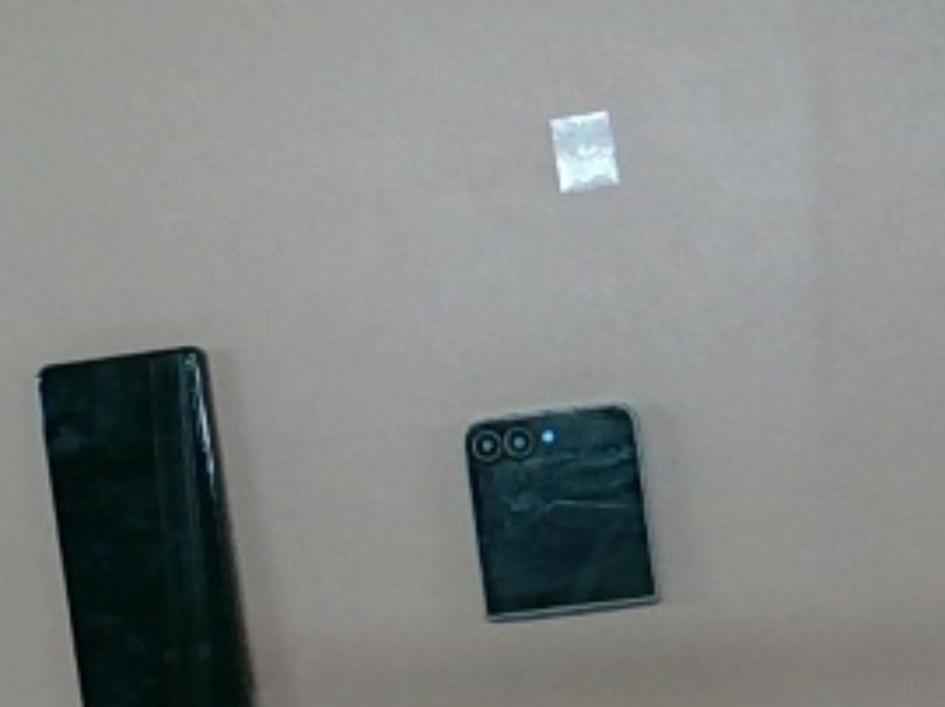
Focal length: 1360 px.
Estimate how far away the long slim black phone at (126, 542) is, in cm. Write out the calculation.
Real size ≈ 7.4 cm
Edge pixels: (60, 552), (230, 528)
Size in pixels = √((230 - 60)² + (552 - 528)²) = 172 px
Distance = focal length · real size / size in pixels = 1360 · 7.4 / 172 = 58.5 cm
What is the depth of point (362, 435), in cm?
56.9
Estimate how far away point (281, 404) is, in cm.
57.0
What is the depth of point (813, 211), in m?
0.55
